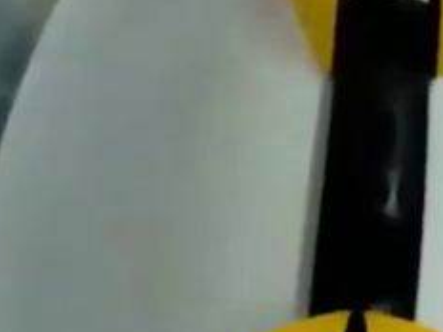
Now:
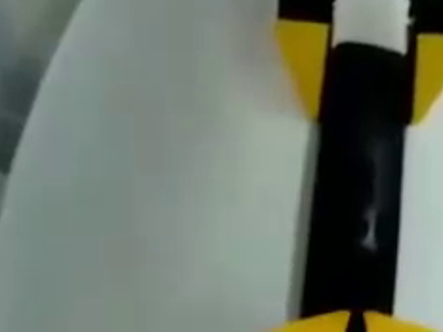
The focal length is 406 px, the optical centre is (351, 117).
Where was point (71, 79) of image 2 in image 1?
[67, 44]
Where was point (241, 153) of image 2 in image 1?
[246, 114]
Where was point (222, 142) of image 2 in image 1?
[225, 102]
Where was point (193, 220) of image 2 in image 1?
[193, 189]
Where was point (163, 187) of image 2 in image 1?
[160, 154]
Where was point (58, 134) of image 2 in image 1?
[51, 102]
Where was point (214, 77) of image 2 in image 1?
[218, 34]
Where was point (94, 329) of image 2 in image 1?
[87, 312]
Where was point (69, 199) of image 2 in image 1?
[62, 171]
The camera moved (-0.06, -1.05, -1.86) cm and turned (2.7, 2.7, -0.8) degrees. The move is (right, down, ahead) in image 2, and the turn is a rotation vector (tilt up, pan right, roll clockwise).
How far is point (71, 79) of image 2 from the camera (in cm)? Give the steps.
Match in image 1: (67, 44)
Lens distortion: too large to triangulate
Depth ≈ 17.5 cm
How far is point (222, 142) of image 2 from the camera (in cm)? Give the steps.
Match in image 1: (225, 102)
Lens distortion: too large to triangulate
Depth ≈ 17.7 cm
